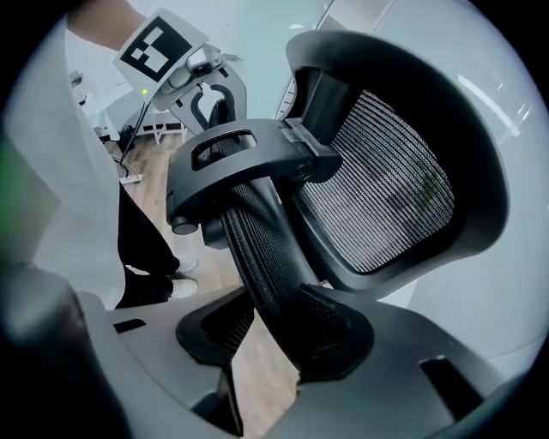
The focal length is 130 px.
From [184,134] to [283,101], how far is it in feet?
4.85

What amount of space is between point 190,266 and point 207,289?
0.20 m

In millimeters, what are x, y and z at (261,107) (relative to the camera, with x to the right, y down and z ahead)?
(-201, -1604, 1531)

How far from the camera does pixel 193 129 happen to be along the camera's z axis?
0.15m

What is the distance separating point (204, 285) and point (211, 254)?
22.0 centimetres

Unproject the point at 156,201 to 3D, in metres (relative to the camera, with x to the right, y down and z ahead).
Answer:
(-0.996, -0.139, 0.860)

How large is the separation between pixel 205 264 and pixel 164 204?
62.4 centimetres

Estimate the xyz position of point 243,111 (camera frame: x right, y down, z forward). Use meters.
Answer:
(-0.047, -0.159, 0.156)

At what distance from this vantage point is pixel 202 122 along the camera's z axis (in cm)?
14.7

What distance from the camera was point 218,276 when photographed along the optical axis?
79.2 cm

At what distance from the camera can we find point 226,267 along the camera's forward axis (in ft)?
2.78

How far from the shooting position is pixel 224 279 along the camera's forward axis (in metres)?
0.79

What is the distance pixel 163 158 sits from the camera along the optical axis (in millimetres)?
1075

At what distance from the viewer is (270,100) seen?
1469 millimetres

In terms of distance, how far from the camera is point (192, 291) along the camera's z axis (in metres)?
0.67

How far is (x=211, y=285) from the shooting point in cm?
74.2

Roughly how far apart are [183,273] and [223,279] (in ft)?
0.92
